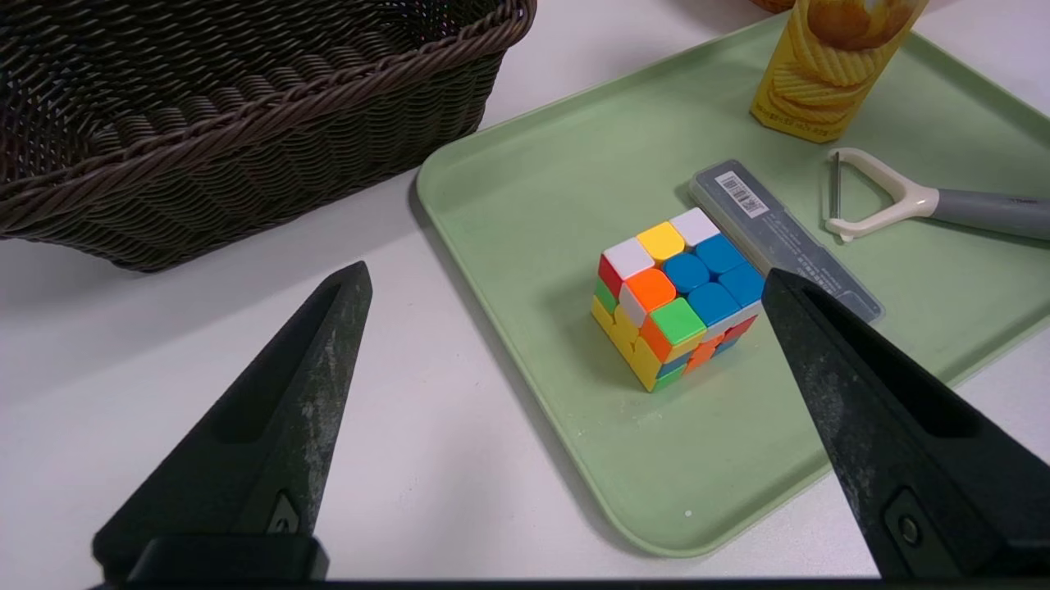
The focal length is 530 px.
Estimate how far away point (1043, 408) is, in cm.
25.7
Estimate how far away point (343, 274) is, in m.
0.113
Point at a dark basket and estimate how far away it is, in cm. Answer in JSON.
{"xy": [206, 136], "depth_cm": 22.4}
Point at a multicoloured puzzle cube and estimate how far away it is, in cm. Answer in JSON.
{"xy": [676, 306], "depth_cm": 22.4}
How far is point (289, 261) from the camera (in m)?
0.311
